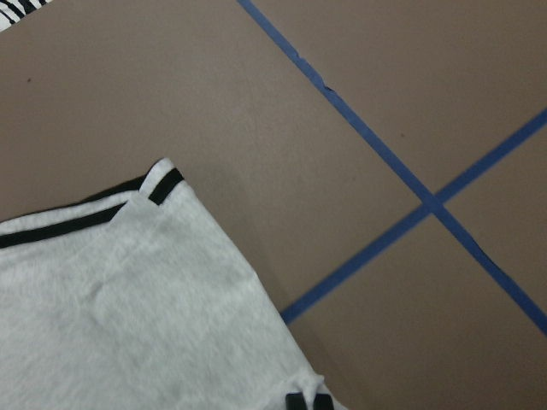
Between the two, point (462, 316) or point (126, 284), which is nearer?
point (462, 316)

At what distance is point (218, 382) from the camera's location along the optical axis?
0.265 meters

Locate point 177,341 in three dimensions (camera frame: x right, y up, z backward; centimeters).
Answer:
(-6.9, -9.7, -27.9)

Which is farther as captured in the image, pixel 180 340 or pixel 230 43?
pixel 230 43

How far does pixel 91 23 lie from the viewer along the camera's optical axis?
15.75 inches

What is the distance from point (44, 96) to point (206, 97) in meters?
0.157

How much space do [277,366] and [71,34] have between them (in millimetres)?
373

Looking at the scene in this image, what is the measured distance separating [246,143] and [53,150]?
0.174 metres

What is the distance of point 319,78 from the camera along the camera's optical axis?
35.1cm

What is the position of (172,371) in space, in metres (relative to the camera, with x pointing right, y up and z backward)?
(-0.071, -0.116, -0.273)

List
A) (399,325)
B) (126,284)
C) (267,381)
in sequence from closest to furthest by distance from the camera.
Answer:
(267,381)
(399,325)
(126,284)

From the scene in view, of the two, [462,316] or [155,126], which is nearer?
[462,316]

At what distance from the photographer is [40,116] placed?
1.199ft

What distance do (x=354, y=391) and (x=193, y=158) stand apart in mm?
216

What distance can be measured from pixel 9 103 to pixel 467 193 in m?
0.415

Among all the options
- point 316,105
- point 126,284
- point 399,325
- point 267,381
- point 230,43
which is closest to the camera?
point 267,381

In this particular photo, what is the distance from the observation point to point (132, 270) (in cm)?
29.8

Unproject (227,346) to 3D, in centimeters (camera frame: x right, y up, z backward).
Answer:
(-3.2, -9.8, -27.1)

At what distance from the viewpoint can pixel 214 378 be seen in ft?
0.874

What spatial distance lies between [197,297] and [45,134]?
21.3 cm

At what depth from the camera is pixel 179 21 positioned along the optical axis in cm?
39.0

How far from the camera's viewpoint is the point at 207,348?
27.4 centimetres

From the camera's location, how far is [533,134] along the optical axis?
312 millimetres
